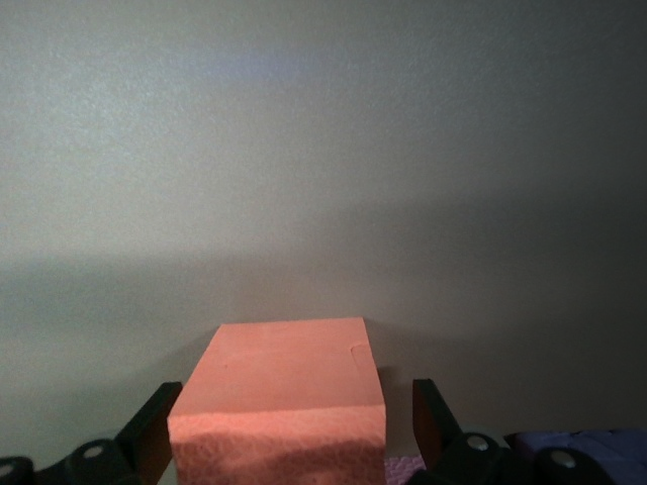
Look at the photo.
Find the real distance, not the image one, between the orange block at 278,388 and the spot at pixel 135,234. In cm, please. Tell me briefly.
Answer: Close to 8.8 cm.
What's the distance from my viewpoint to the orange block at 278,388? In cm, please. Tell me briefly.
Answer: Its depth is about 11.8 cm.
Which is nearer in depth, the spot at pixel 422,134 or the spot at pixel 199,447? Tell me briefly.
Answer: The spot at pixel 199,447 is closer to the camera.
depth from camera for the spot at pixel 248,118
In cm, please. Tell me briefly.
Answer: Roughly 14.9 cm.
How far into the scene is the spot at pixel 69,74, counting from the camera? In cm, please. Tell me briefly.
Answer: 14.7 cm, roughly.
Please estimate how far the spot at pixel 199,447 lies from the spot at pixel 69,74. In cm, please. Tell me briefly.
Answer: About 14.1 cm.
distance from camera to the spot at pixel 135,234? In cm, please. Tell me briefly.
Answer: Maybe 15.7 cm.
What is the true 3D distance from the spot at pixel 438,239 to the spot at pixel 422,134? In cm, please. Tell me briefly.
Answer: The distance is about 4.2 cm.
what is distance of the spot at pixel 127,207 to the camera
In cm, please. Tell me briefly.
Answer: Depth: 15.5 cm.
